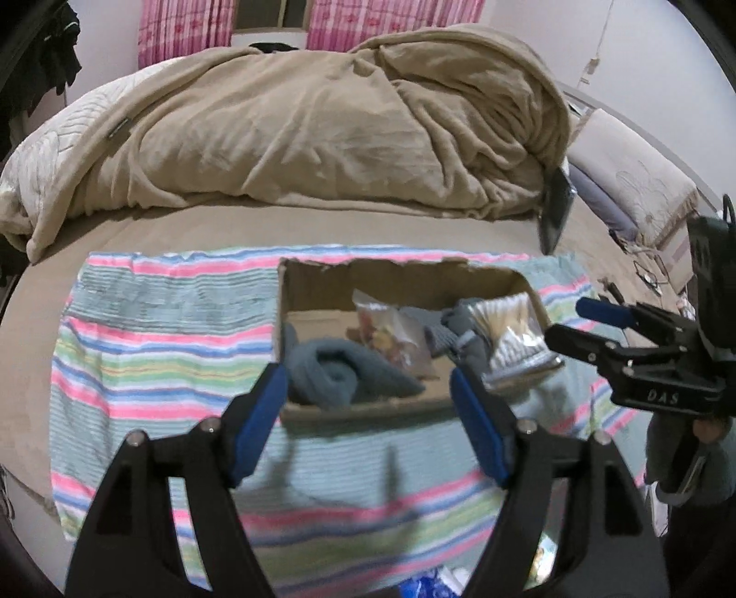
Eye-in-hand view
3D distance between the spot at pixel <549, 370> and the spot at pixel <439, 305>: 135 mm
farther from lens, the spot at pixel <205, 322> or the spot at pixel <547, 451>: the spot at pixel <205, 322>
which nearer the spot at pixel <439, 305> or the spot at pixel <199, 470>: the spot at pixel <199, 470>
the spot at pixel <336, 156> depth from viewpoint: 409 mm
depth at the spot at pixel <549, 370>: 214 mm
